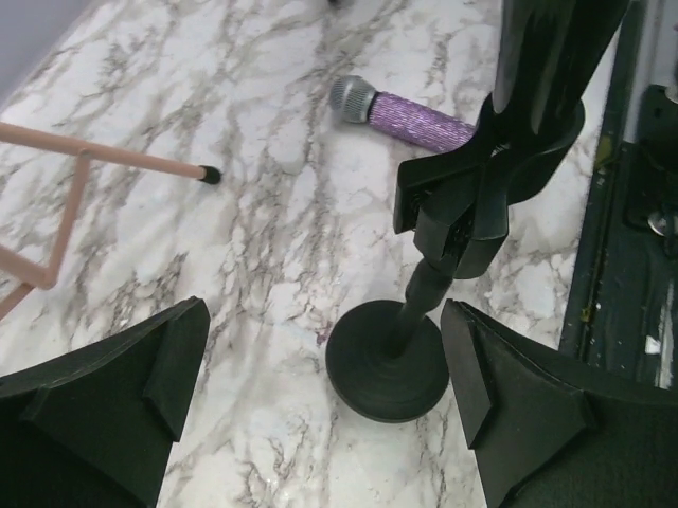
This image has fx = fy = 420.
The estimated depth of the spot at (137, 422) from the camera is 10 centimeters.
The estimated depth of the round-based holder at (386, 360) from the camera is 35 centimeters.
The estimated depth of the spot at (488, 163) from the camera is 17 centimeters.
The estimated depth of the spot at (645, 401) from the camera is 6 centimeters.
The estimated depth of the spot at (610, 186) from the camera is 45 centimeters.
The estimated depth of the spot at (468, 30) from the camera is 55 centimeters.
